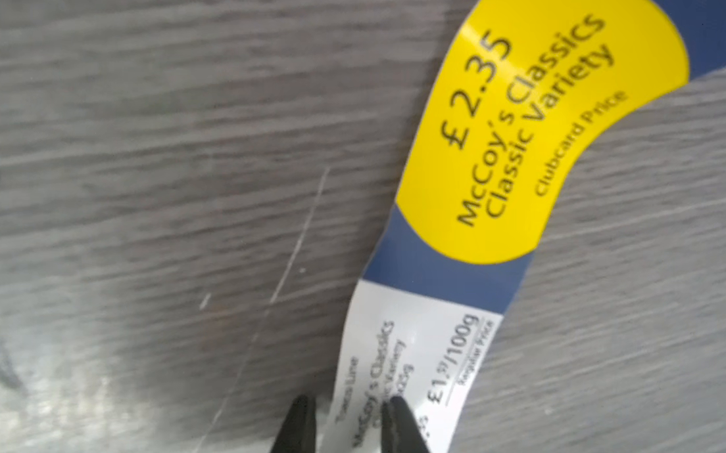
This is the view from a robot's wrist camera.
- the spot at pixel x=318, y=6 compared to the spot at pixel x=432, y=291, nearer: the spot at pixel x=318, y=6
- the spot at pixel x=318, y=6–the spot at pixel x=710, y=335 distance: 12.8 centimetres
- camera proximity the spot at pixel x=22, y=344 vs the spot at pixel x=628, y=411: the spot at pixel x=22, y=344
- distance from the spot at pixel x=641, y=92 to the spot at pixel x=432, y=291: 5.6 centimetres
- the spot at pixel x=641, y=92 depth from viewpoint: 8.5 centimetres
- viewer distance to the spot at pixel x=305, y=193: 8.3 centimetres
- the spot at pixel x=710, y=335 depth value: 12.3 centimetres
